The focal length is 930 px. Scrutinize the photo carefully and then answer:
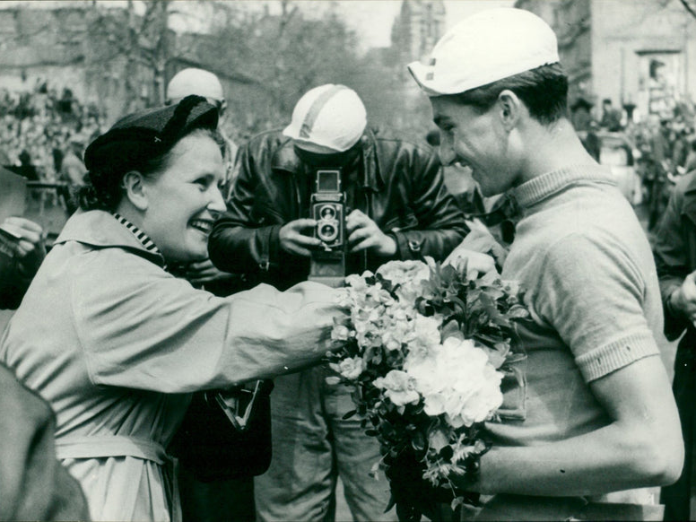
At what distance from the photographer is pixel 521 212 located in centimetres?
248

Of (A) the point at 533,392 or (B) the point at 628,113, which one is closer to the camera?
(A) the point at 533,392

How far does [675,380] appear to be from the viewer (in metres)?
4.58

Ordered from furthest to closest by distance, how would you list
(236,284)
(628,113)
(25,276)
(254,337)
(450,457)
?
(628,113) > (236,284) > (25,276) > (254,337) > (450,457)

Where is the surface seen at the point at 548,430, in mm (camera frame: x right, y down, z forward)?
(466, 395, 2171)

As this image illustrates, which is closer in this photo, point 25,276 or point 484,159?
point 484,159

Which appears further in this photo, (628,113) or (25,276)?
(628,113)

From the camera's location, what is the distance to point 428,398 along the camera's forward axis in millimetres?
2109

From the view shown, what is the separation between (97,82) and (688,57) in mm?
21566

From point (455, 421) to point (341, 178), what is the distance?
89.0 inches

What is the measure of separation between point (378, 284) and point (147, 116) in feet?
2.99

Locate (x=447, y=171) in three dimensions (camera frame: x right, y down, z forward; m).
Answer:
(0.80, -0.72, 7.52)

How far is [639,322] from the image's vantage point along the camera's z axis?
202 centimetres

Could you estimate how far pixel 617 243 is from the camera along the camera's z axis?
206cm

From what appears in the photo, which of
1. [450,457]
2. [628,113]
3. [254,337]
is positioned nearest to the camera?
[450,457]

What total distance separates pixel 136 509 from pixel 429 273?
1049mm

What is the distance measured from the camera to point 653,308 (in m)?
2.15

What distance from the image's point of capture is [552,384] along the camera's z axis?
7.14 feet

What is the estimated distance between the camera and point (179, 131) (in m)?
2.71

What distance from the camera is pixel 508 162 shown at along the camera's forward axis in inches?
92.4

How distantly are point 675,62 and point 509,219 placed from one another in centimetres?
2761

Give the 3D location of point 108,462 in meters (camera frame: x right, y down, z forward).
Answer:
(-0.65, 0.54, 2.53)

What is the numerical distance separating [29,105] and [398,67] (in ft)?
26.7
